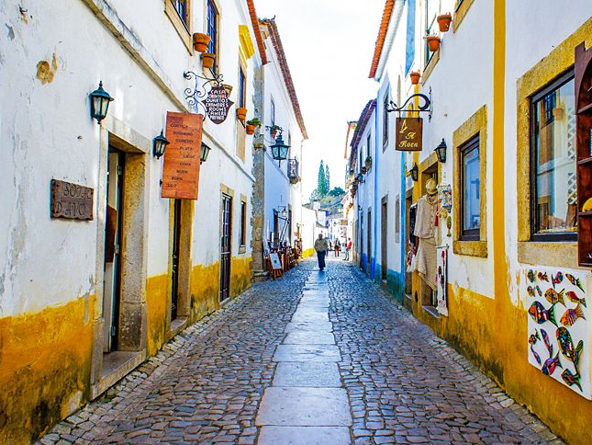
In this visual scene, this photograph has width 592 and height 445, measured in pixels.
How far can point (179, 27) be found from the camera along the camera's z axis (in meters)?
7.60

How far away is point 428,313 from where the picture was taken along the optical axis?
8.55m

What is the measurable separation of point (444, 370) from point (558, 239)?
8.24ft

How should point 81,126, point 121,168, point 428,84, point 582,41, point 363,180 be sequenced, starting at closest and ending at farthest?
point 582,41, point 81,126, point 121,168, point 428,84, point 363,180

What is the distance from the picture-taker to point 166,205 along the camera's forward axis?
730cm

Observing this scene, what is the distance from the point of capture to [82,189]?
4.64 m

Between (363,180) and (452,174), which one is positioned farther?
(363,180)

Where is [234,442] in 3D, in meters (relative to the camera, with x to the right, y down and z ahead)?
(-0.44, 1.57, 3.95)

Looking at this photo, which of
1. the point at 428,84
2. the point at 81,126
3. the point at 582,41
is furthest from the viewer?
the point at 428,84

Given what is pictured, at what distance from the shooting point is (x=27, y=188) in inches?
148

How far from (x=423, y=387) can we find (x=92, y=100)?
4032 mm

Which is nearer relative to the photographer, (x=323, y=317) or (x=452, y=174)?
(x=452, y=174)

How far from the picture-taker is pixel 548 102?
4.42 meters

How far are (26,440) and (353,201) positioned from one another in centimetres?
2708

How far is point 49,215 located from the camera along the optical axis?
162 inches

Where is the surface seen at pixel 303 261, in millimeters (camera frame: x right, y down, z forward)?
(452, 2320, 32564)

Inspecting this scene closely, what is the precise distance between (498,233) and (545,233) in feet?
3.38

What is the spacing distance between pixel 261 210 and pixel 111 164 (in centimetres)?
1133

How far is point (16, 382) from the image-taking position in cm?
366

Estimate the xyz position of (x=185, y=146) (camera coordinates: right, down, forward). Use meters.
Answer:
(-1.44, -0.99, 7.26)

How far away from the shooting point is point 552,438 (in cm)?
388

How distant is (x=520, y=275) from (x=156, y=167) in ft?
14.4

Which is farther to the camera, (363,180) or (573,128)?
(363,180)
